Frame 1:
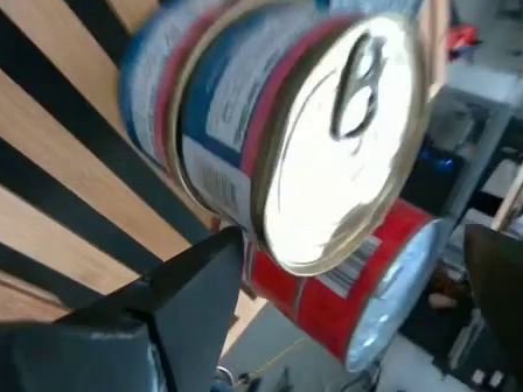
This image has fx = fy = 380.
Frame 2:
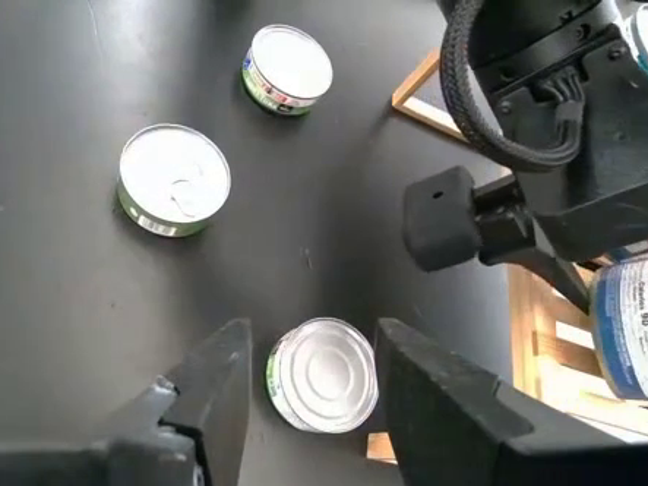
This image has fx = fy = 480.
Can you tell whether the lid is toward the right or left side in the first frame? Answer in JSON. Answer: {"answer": "right"}
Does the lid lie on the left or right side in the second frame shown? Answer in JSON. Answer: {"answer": "left"}
